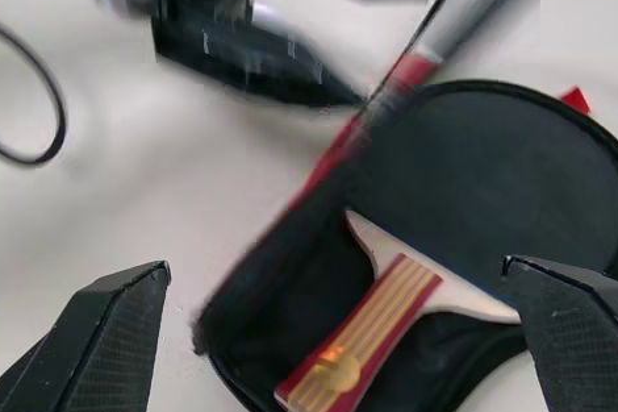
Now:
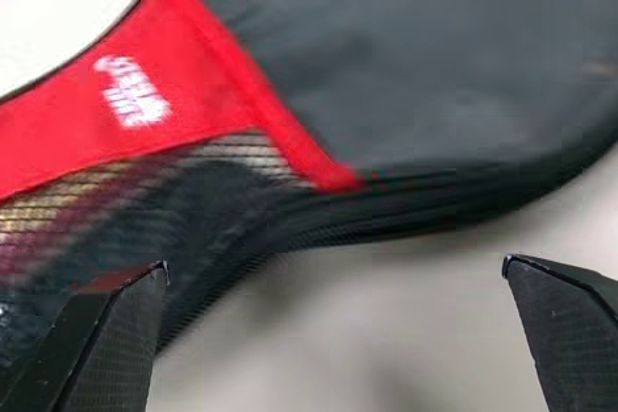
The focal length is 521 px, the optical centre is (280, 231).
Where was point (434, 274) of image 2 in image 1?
hidden
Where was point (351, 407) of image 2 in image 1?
out of view
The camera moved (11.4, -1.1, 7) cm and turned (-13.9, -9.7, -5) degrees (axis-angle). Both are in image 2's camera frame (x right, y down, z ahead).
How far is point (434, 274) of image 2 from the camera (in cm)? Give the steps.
Same point in image 1: hidden, so can't triangulate
Estimated depth: about 16.7 cm
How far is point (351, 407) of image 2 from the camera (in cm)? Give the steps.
Same point in image 1: out of view, so can't triangulate
Estimated depth: about 16.0 cm
